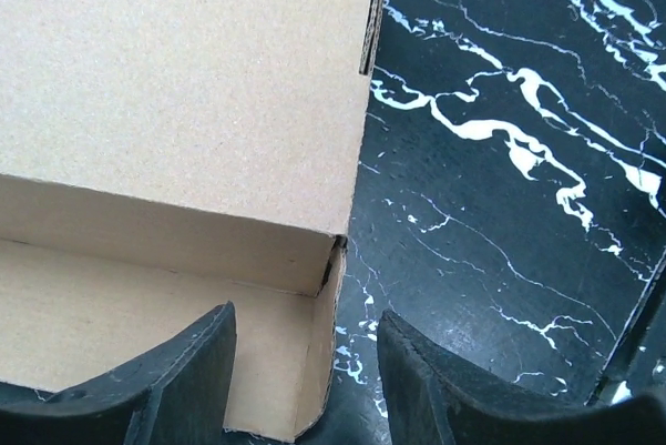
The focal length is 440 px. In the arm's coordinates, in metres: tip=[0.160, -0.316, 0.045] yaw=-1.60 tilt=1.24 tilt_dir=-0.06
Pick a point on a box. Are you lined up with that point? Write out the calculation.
Box: pixel (160, 145)
Where the gripper would land if it went straight down: (299, 335)
Offset right in the picture: about -0.046 m
Offset up in the picture: about 0.045 m
Picture right, in the arm's axes = (cos(yaw), sin(yaw)) = (cos(-1.60), sin(-1.60)) = (-0.029, -1.000)
Picture up, in the arm's axes = (-sin(yaw), cos(yaw)) = (1.000, -0.029)
Move = offset right * picture right + offset up * picture up = -0.046 * (-0.029, -1.000) + 0.045 * (1.000, -0.029) = (0.046, 0.045) m
Target = tip + move = (0.160, -0.316) + (0.046, 0.045) = (0.206, -0.271) m
Length of the move = sqrt(0.046^2 + 0.045^2) = 0.064 m
Lined up (within 0.02 m)? 0.064 >= 0.02, so no
